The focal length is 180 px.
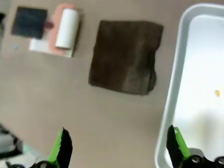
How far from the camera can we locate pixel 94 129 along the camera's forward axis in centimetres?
44.0

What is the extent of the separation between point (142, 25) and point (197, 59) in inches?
5.42

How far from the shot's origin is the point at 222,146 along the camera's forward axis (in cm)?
29.1

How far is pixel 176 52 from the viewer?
323mm

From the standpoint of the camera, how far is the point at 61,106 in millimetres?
501

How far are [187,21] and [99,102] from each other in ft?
0.894

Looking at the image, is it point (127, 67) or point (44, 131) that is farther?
point (44, 131)

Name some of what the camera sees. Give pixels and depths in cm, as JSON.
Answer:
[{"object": "cloth", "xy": [126, 55], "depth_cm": 39.2}]

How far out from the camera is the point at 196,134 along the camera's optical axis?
0.319m

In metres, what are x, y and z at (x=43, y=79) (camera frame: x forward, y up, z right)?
(0.548, 0.015, -0.221)

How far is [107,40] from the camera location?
1.389 ft

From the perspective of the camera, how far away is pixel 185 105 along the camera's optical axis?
33.3 centimetres

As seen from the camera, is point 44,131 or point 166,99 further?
point 44,131

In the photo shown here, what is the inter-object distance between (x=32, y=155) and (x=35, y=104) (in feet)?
1.049

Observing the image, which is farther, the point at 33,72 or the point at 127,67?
the point at 33,72

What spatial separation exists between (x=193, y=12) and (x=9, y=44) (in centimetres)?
71.5

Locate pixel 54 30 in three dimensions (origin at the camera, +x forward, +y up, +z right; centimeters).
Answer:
(44.6, 14.2, -15.3)

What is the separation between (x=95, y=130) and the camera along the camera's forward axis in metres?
0.439
